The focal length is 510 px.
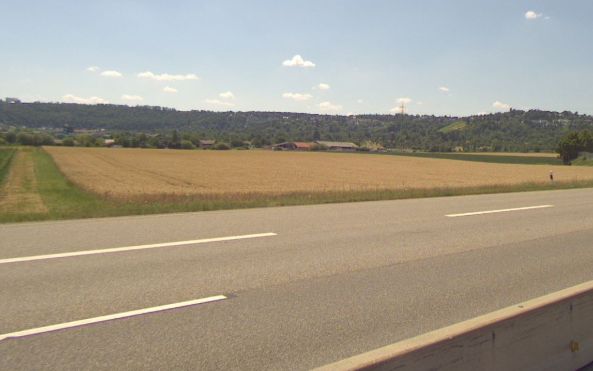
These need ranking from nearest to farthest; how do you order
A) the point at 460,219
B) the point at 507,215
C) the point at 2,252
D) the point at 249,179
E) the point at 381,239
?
1. the point at 2,252
2. the point at 381,239
3. the point at 460,219
4. the point at 507,215
5. the point at 249,179

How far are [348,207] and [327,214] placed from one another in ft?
7.79

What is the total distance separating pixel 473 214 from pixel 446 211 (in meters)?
1.02

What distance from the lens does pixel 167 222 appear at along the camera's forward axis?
12.5 meters

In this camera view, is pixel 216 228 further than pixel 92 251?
Yes

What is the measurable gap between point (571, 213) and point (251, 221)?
9135 mm

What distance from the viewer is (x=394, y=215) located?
1400 centimetres

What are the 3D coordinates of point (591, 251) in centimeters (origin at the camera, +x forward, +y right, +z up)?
(828, 493, -107)

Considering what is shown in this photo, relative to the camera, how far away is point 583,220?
503 inches

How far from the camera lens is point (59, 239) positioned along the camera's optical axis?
9.94m

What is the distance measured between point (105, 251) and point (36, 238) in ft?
7.51

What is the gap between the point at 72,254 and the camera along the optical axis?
27.6ft

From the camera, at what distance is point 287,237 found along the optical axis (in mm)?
10208

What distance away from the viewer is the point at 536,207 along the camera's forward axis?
1639cm

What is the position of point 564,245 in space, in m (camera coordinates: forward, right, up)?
(9.02, 4.87, -1.05)

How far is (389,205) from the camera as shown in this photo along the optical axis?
56.1ft

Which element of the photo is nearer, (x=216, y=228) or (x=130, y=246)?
(x=130, y=246)

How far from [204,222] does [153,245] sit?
126 inches

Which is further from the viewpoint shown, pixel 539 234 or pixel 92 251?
pixel 539 234

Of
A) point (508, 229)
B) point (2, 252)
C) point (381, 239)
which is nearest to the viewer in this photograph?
point (2, 252)

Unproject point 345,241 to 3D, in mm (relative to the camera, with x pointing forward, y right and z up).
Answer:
(9585, 935, -1003)

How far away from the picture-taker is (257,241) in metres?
9.61

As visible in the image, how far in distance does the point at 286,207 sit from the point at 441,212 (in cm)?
470
